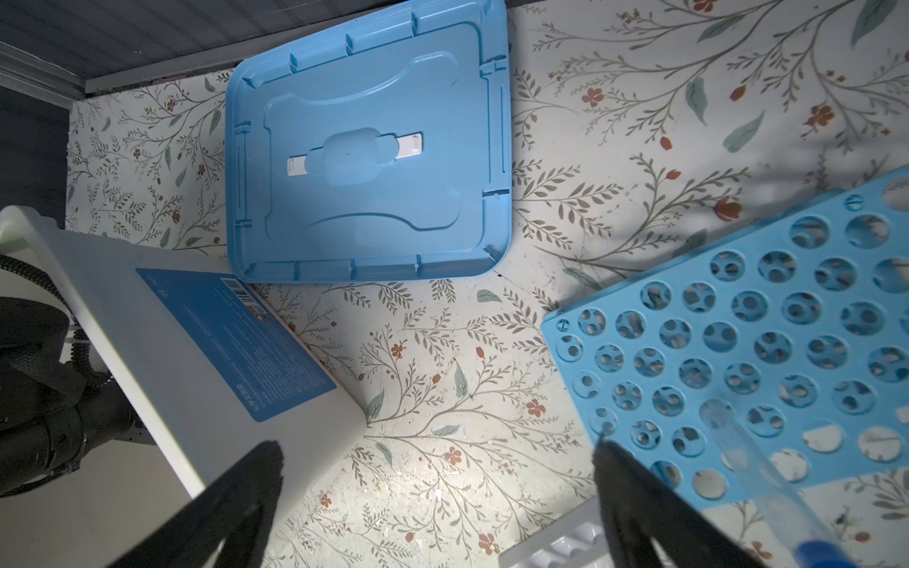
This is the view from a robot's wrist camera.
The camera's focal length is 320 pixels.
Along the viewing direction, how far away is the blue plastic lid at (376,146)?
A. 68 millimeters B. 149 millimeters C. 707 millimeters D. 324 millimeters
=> D
